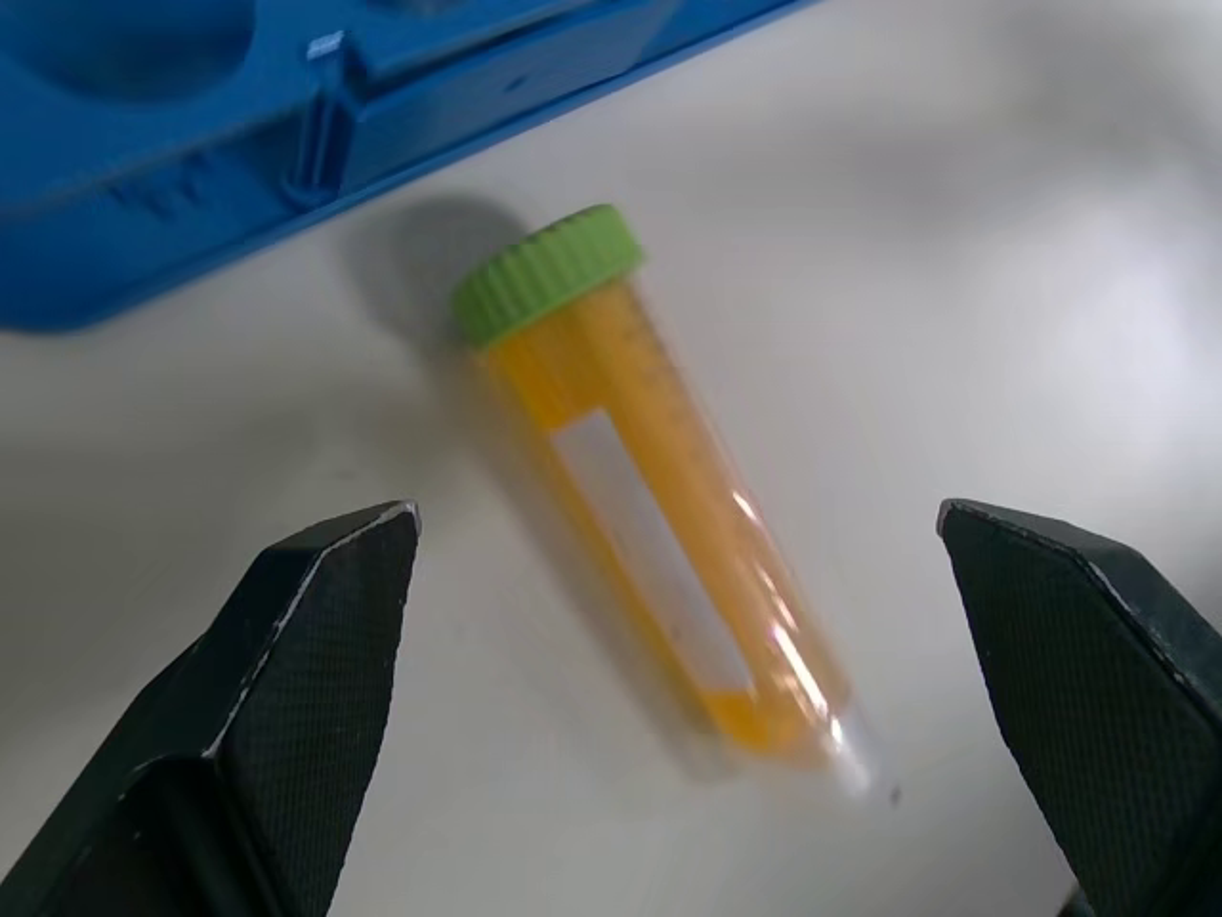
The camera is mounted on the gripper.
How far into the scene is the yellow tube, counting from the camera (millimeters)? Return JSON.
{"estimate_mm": 143}

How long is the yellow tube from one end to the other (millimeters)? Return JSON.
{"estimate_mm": 113}

